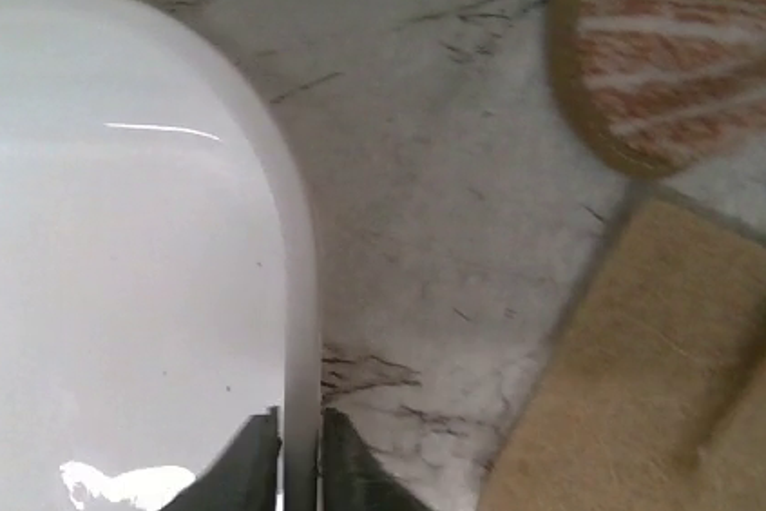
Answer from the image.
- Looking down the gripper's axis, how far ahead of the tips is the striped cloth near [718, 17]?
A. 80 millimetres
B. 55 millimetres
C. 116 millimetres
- A
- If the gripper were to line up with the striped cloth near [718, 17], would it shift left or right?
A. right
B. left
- A
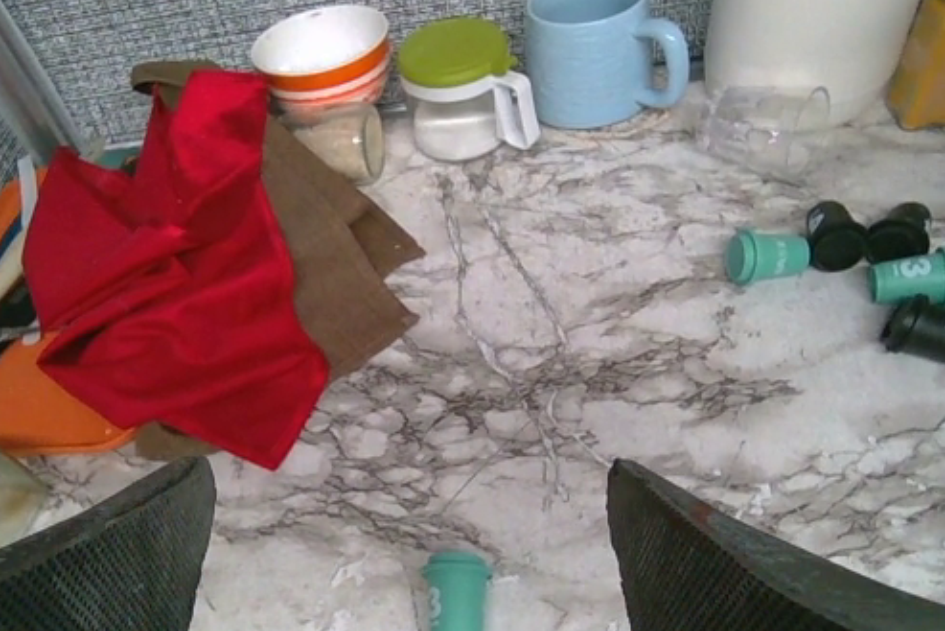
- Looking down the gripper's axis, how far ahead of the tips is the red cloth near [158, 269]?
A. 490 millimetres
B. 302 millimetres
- B
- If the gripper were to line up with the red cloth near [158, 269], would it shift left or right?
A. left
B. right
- A
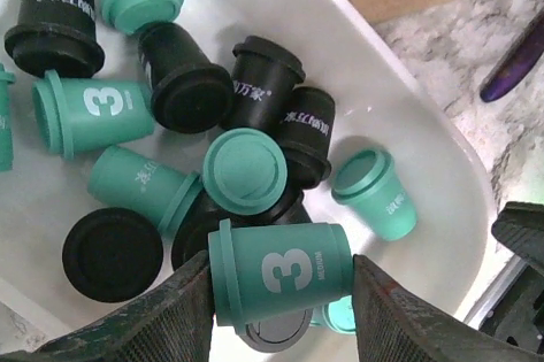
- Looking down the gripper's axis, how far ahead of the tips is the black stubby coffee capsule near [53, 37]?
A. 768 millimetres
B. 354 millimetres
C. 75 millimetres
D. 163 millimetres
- C
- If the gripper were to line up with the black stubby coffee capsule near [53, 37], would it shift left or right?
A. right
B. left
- B
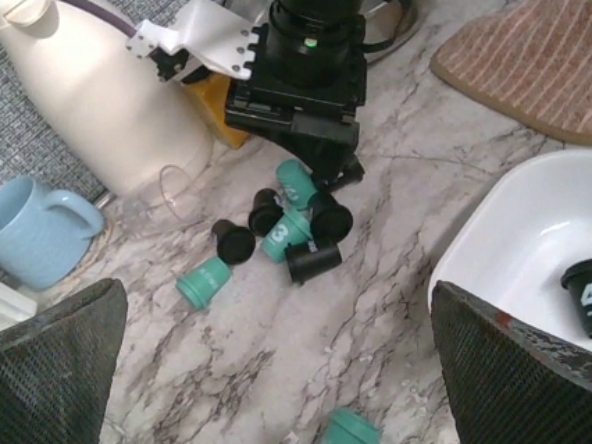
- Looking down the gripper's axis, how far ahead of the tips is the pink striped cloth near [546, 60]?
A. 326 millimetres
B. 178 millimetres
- A
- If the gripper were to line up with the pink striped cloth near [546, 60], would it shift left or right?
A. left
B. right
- B
